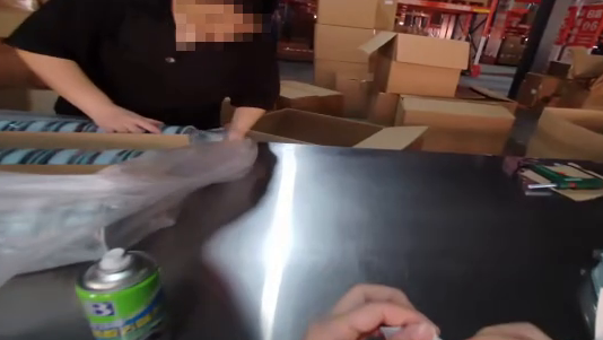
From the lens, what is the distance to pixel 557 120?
1.526 m

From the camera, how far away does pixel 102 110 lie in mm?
926

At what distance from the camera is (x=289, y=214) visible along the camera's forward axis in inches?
146.47

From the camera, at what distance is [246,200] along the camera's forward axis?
2.902ft

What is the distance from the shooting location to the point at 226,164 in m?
0.807

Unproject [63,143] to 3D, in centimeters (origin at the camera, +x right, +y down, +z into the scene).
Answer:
(-45.2, -7.6, 82.6)

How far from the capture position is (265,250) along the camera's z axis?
345.4 centimetres

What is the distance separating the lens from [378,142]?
1736 mm

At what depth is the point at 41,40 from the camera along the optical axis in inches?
33.05

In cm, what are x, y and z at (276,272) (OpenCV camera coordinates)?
(-16.6, 115.2, 334.7)

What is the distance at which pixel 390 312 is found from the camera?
0.796 ft

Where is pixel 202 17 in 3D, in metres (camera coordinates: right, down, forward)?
(-0.190, -0.401, 0.730)
